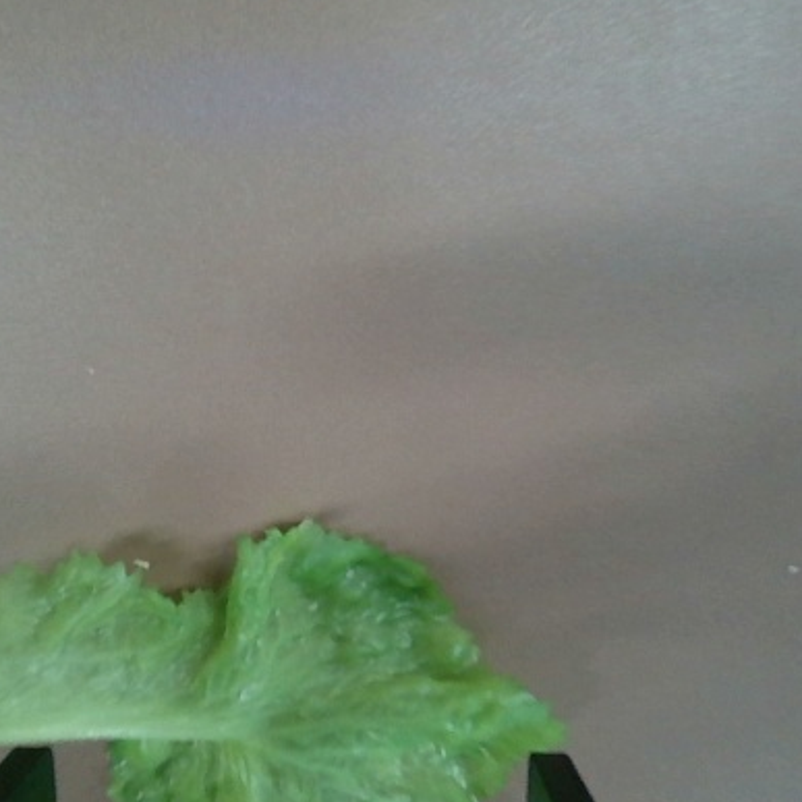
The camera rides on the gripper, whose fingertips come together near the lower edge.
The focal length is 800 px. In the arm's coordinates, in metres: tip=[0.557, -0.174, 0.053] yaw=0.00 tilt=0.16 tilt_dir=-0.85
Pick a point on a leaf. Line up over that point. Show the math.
Leaf: at (262, 724)
Going straight down, the gripper lands at: (290, 688)
Offset right in the image ≈ -0.007 m
Offset up in the image ≈ -0.008 m
Image right, in the arm's axes = (cos(yaw), sin(yaw)) = (cos(0.00), sin(0.00)) = (1.000, 0.000)
Image up, in the arm's axes = (-sin(yaw), cos(yaw)) = (0.000, 1.000)
Move = offset right × image right + offset up × image up = -0.007 × (1.000, 0.000) + (-0.008) × (0.000, 1.000) = (-0.007, -0.008) m
New position = tip + move = (0.557, -0.174) + (-0.007, -0.008) = (0.550, -0.182) m
Length of the move = √((-0.007)² + (-0.008)²) = 0.011 m
Lined up already (within 0.02 m)? 0.011 < 0.02, so yes
